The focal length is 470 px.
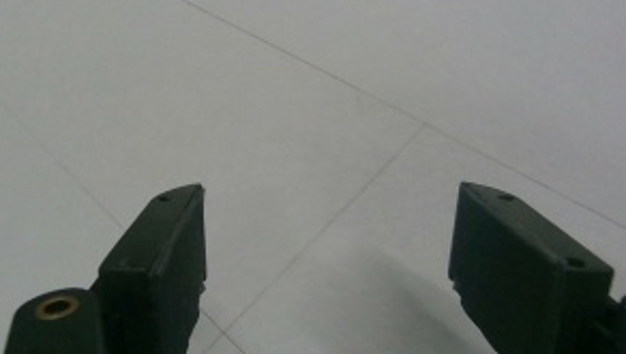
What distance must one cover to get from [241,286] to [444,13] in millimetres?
138

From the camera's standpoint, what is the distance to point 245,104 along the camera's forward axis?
0.587 ft

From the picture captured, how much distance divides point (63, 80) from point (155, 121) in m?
0.06

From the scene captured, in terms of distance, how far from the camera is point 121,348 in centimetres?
6.8

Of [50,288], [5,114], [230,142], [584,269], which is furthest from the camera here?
[5,114]

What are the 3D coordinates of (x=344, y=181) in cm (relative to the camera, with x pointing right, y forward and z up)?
(1.0, 15.3, -0.2)

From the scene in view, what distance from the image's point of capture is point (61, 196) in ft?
0.54

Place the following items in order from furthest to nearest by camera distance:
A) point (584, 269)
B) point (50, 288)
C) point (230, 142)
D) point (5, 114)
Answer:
point (5, 114) > point (230, 142) > point (50, 288) > point (584, 269)

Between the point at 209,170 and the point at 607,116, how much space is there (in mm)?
133

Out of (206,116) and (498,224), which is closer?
(498,224)

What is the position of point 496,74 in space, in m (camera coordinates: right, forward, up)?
(0.066, 0.172, 0.037)

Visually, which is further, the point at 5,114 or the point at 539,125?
the point at 5,114

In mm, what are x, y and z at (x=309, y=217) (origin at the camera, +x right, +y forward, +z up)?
(-1, 147, -13)

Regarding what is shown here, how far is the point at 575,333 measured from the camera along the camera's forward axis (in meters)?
0.07

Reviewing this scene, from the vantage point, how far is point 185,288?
0.08 meters

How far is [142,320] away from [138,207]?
9.7 centimetres

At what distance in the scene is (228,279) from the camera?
137 mm

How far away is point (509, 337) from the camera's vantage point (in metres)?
0.08

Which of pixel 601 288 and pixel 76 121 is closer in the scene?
pixel 601 288

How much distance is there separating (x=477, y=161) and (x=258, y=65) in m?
0.09

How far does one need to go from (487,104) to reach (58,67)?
0.18 meters

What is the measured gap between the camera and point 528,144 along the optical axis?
0.501ft

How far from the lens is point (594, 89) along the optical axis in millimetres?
163
